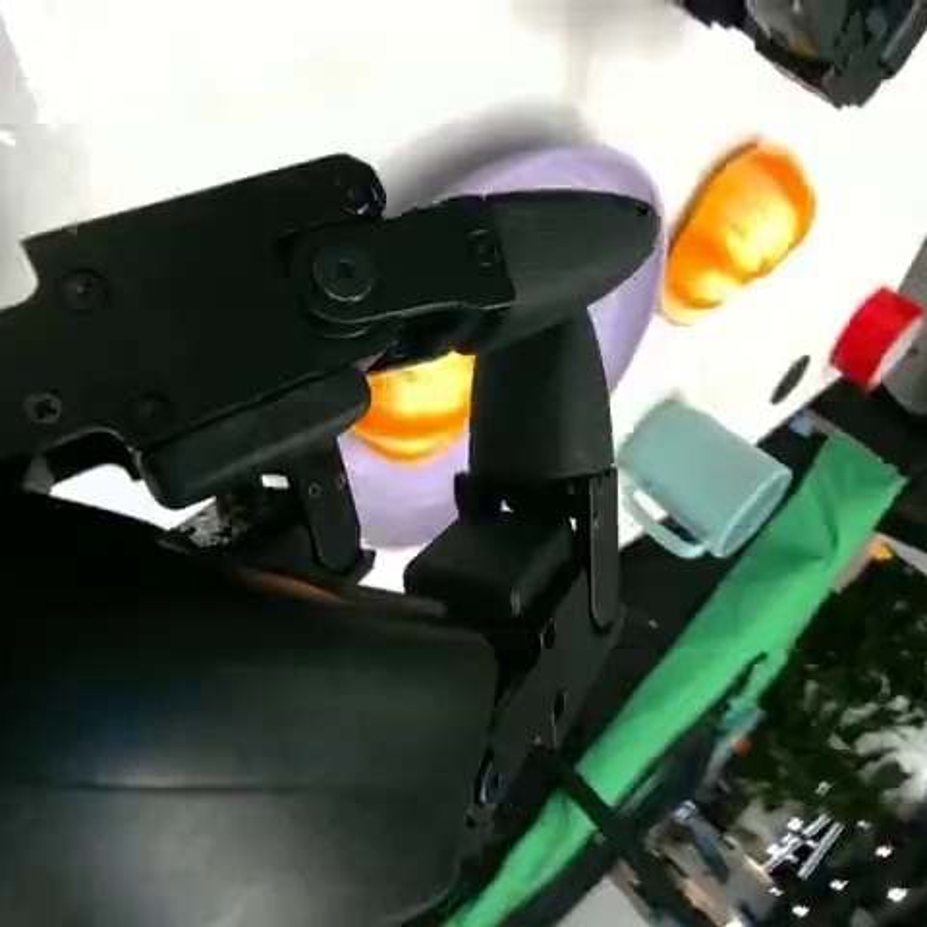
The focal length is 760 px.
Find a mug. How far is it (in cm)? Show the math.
Pixel: (709, 477)
Opposite edges: (626, 440), (758, 528)
Span in pixels = sqrt((758 - 626)**2 + (528 - 440)**2) = 159 px
True span ~ 11.4 cm
Distance from the camera = focal length * true span / span in pixels = 760 * 11.4 / 159 = 54.5 cm
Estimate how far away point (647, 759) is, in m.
0.949
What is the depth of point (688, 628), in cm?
97.1
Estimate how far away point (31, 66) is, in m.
0.167
